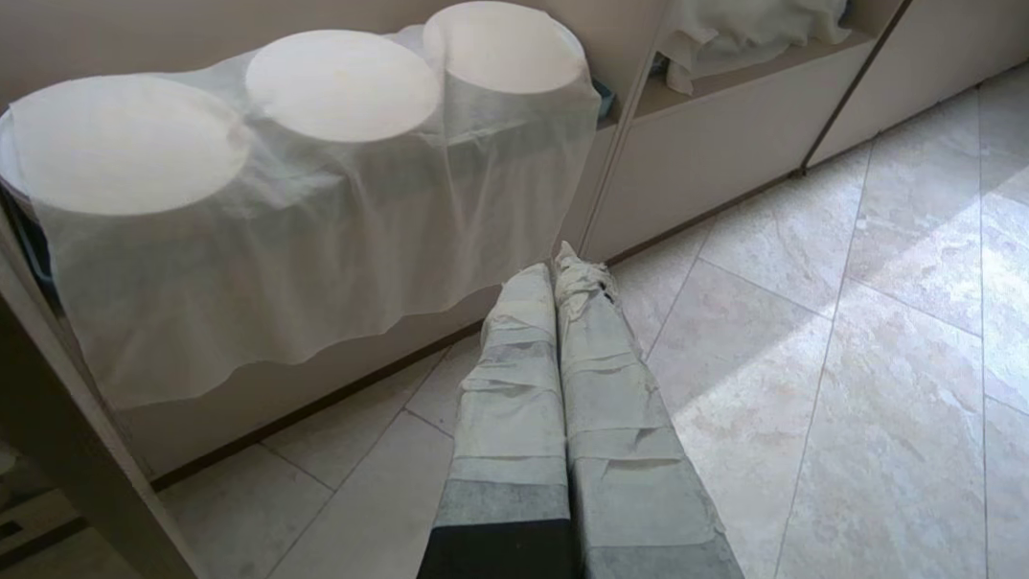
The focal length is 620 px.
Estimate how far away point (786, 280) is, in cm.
151.8
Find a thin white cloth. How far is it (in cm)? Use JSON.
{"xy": [270, 206], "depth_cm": 70.8}
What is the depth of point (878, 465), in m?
1.192
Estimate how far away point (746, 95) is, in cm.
125.5
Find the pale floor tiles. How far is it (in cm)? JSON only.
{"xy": [893, 349], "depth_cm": 141.1}
